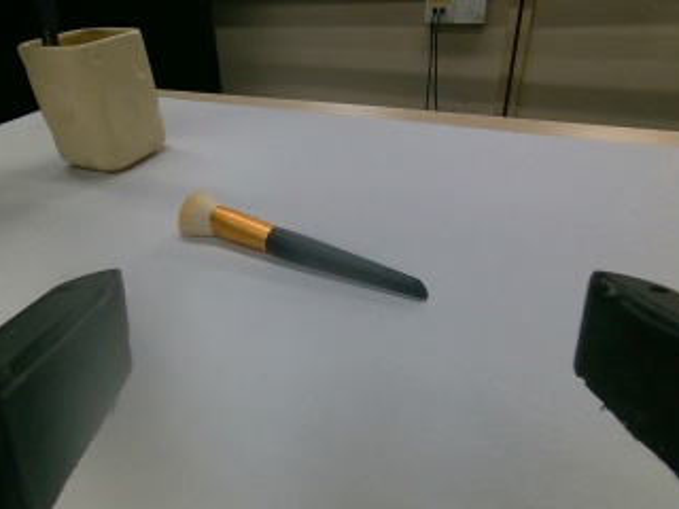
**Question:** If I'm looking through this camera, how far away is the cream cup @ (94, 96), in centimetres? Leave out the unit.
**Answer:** 36.1

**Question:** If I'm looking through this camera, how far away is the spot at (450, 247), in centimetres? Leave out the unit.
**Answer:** 28.6

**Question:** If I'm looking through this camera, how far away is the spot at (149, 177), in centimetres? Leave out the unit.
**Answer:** 39.3

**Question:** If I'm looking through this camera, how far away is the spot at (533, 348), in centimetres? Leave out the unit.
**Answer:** 21.5

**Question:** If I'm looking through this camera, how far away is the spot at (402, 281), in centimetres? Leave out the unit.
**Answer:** 24.9

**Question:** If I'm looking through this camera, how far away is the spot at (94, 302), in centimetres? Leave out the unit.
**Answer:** 7.2

